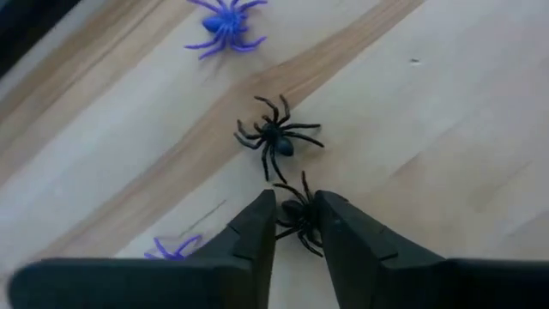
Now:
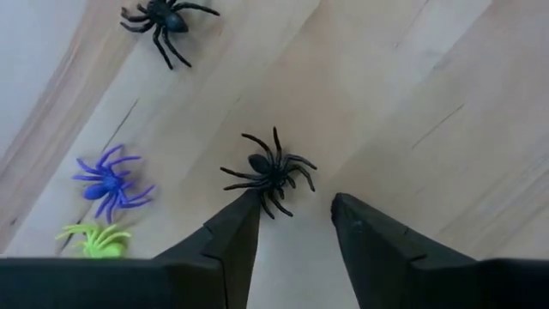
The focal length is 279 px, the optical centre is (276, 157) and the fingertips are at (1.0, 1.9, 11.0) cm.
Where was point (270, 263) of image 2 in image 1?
out of view
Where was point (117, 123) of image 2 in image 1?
[201, 215]
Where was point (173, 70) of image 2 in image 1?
[268, 182]
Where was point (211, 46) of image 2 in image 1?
[309, 170]
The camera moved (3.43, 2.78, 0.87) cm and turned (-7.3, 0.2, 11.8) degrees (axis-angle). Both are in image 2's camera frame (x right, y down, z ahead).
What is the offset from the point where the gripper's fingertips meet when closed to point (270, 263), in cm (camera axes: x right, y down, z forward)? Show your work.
In image 1: out of view, so can't triangulate
Depth by eye ≈ 11.4 cm
Right of the camera = (x - centre x) × depth / focal length = (270 - 276) × 11.4 / 279 = -0.2 cm
Down from the camera = (y - centre y) × depth / focal length = (263 - 157) × 11.4 / 279 = 4.3 cm
From the fingertips = (right, down, depth) - fingertips = (-0.2, 4.3, 11.4) - (1.0, 1.9, 11.0) = (-1.2, 2.4, 0.4) cm
If I closed now, would that point be between the fingertips? no
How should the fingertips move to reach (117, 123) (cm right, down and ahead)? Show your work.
In image 1: (201, 215)
Lens distortion: small
Corrected for the turn = (201, 215) rotated by (7.3, -0.2, -11.8) degrees = (211, 193)
Shift in x = 211 - 117 = 94 px
Pixels from centre = 211 - 276 = -65 px
Depth = (focal length × move right - pixels from centre × move ahead) / shift = (279 × 3.43 - (-65) × 0.87) / 94 = (956.97 - (-56.55)) / 94 = 1013.52 / 94 = 10.8 cm
Right of the camera = (x - centre x) × depth / focal length = (117 - 276) × 10.8 / 279 = -6.2 cm
Down from the camera = (y - centre y) × depth / focal length = (123 - 157) × 10.8 / 279 = -1.3 cm
From the fingertips = (right, down, depth) - fingertips = (-6.2, -1.3, 10.8) - (1.0, 1.9, 11.0) = (-7.2, -3.2, -0.2) cm
If I closed now, would that point be between the fingertips? no
